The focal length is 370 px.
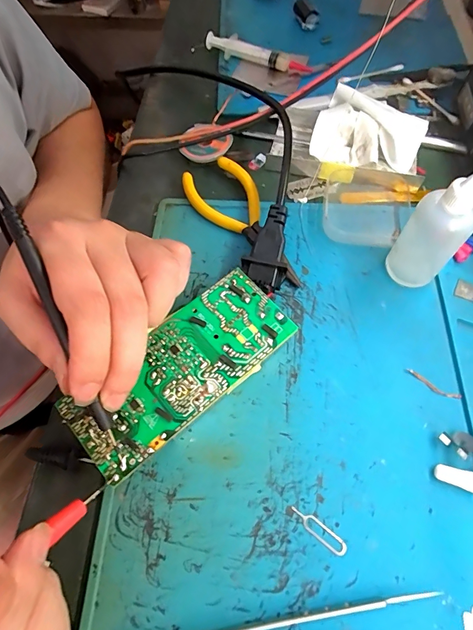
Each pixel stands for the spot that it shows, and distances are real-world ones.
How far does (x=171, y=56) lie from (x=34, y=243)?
317 millimetres

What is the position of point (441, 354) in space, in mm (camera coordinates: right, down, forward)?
(132, 25, 240)

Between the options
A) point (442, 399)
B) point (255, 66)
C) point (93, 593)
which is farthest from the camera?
point (255, 66)

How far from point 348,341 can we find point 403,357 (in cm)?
3.6

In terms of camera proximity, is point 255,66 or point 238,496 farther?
point 255,66

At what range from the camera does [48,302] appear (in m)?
0.172

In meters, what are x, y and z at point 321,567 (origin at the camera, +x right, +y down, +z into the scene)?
(0.044, 0.130, 0.191)

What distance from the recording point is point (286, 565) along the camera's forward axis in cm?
19.1

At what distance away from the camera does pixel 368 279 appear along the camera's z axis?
10.52 inches

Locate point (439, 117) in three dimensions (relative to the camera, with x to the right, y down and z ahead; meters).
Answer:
(0.184, -0.179, 0.338)

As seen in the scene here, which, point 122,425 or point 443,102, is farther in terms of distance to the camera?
point 443,102

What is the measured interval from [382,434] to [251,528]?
0.093m

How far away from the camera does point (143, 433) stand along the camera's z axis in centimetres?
19.9

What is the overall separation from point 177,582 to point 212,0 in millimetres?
563

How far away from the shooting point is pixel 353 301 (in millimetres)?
261

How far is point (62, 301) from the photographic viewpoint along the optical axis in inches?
6.61

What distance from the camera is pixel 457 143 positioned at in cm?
31.4

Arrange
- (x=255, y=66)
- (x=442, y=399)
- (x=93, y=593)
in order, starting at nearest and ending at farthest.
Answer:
(x=93, y=593) < (x=442, y=399) < (x=255, y=66)

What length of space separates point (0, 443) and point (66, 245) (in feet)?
1.328

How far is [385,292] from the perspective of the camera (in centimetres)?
26.3

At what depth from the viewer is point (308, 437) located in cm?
22.0

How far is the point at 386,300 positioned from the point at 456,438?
96mm

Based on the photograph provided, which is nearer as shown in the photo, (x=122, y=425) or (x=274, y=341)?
(x=122, y=425)
